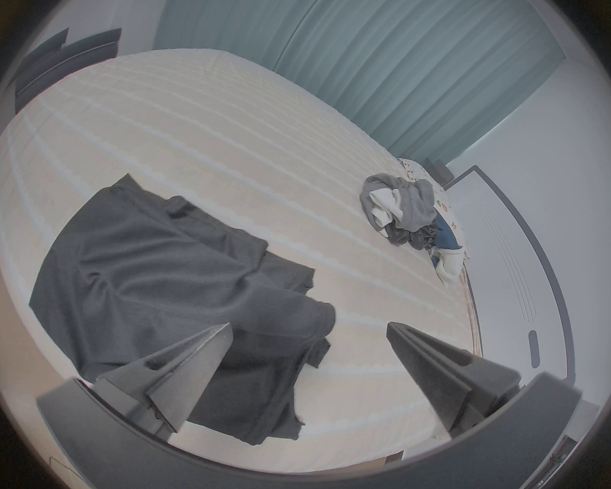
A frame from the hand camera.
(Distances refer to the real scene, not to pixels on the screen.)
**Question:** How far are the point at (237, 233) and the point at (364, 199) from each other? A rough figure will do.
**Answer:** Around 319 mm, point to point.

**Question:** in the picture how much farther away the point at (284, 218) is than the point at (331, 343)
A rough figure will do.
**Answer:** Roughly 57 mm.

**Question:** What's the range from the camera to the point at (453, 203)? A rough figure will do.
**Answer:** Its depth is about 954 mm.

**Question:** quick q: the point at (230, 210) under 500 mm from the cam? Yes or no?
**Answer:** Yes

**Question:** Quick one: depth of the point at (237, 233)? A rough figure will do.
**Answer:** 198 mm, roughly.

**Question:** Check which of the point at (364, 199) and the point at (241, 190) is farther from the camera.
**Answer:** That would be the point at (364, 199).

